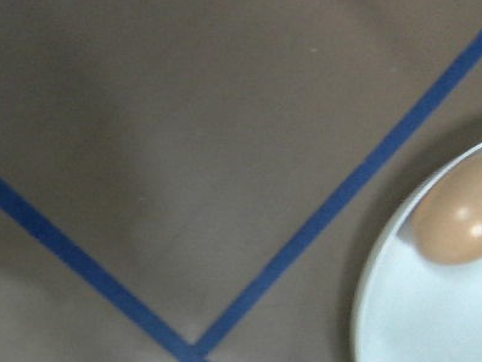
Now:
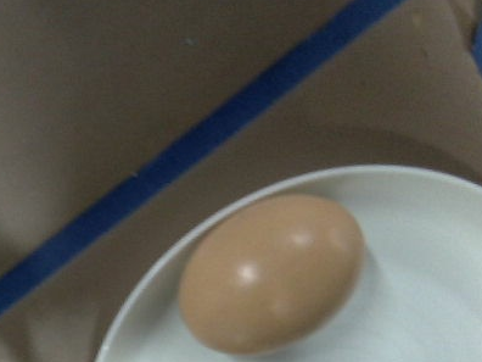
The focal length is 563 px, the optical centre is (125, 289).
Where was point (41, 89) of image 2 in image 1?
[296, 124]
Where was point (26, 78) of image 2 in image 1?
[285, 119]
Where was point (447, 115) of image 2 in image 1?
out of view
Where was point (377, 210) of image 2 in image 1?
out of view
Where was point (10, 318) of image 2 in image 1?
[283, 281]
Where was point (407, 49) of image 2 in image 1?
out of view
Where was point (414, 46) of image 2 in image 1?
out of view
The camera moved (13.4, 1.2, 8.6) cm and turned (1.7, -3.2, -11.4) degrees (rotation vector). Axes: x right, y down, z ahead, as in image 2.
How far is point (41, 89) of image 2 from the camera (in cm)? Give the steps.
In image 1: (296, 124)
Lens distortion: small
With the camera's turn undone = (296, 124) rotated by (-1.7, 3.2, 11.4) degrees = (358, 179)
Shift in x = 358 - 41 = 317 px
Pixels from centre = 358 - 125 = 233 px
Depth = (focal length * move right - pixels from centre * move ahead) / shift = (563 * 13.4 - 233 * 8.6) / 317 = (7544.2 - 2003.8) / 317 = 5540.4 / 317 = 17.5 cm
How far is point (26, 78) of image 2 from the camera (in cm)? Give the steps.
In image 1: (285, 119)
Lens distortion: small
With the camera's turn undone = (285, 119) rotated by (-1.7, 3.2, 11.4) degrees = (347, 172)
Shift in x = 347 - 26 = 321 px
Pixels from centre = 347 - 125 = 222 px
Depth = (focal length * move right - pixels from centre * move ahead) / shift = (563 * 13.4 - 222 * 8.6) / 321 = (7544.2 - 1909.2) / 321 = 5635 / 321 = 17.6 cm
